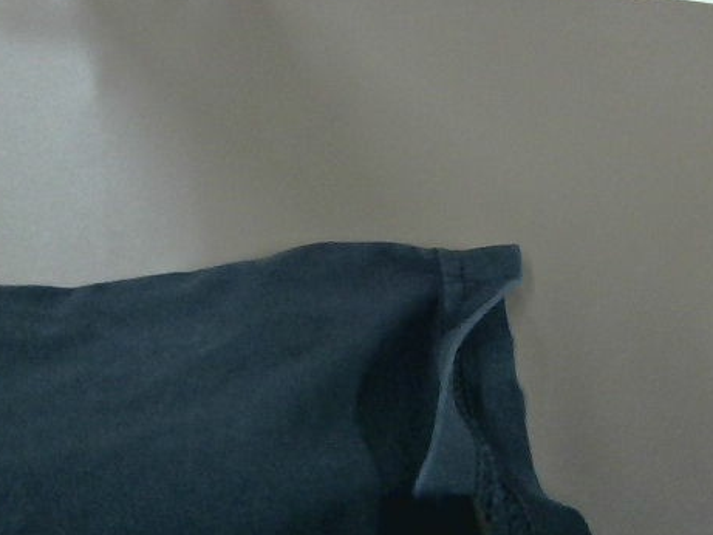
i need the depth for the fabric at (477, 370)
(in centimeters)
20.0 centimeters
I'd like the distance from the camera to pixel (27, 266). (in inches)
8.7 inches
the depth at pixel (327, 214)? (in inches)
9.5 inches
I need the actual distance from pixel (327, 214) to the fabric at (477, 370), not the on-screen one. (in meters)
0.077 meters
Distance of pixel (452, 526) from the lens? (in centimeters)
14.2 centimeters
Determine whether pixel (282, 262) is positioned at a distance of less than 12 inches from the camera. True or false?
True
